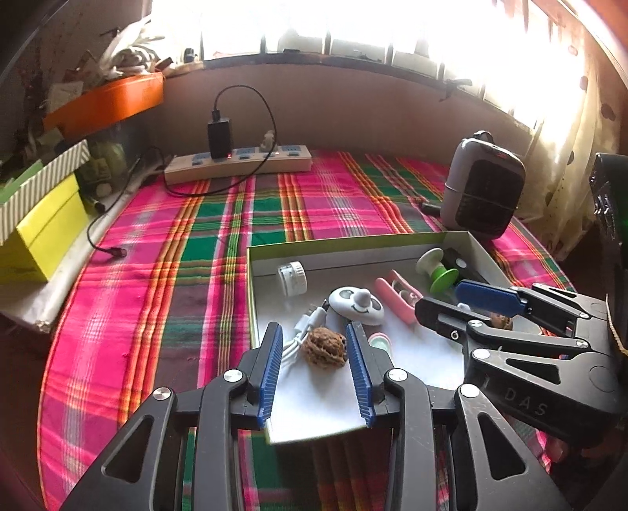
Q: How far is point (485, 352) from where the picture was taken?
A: 7.5 centimetres
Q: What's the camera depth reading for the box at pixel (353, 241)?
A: 21.0 centimetres
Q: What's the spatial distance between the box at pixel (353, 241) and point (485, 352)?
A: 15.1 centimetres
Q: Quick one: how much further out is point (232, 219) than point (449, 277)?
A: 8.0 centimetres
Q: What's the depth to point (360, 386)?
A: 8.2 centimetres
